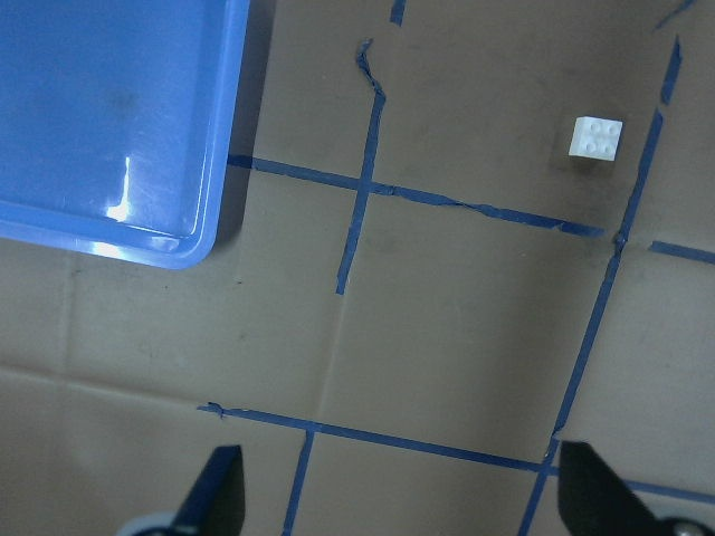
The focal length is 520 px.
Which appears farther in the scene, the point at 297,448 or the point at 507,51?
the point at 297,448

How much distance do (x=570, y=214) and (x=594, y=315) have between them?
10.0 centimetres

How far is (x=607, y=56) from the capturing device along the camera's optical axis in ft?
1.422

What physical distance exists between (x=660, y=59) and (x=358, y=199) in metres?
0.282

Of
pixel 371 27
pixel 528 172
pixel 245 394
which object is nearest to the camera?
pixel 371 27

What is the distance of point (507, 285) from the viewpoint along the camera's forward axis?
478 millimetres

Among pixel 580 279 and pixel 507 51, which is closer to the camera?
pixel 507 51

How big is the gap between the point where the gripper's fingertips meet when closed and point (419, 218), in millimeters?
323

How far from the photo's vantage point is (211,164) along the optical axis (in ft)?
1.384

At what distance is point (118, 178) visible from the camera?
45.4cm

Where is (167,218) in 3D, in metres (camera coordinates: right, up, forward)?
(-0.176, 0.041, 0.462)

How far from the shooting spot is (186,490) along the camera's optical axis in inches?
20.70

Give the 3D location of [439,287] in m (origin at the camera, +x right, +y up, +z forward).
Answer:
(0.070, -0.021, 0.478)

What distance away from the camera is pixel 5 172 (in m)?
0.453

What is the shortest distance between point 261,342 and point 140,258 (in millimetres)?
132

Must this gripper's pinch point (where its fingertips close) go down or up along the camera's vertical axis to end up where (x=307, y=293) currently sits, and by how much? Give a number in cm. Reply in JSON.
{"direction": "up", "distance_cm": 3.3}

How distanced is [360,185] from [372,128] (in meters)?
0.050

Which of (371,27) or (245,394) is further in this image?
(245,394)

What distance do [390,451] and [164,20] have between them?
17.43 inches

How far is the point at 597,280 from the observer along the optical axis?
47.7cm

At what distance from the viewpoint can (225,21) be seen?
425mm

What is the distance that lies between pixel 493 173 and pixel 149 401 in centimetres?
39.1

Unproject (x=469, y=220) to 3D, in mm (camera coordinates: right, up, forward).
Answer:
(95, 40, 464)

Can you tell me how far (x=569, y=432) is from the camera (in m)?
0.513

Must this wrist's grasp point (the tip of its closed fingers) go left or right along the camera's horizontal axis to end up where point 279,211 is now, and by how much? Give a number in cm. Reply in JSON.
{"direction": "left", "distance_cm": 8.6}

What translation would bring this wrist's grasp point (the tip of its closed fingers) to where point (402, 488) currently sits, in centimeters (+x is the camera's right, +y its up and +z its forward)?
(2.8, -16.8, 36.6)

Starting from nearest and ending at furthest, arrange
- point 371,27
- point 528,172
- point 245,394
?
point 371,27
point 528,172
point 245,394
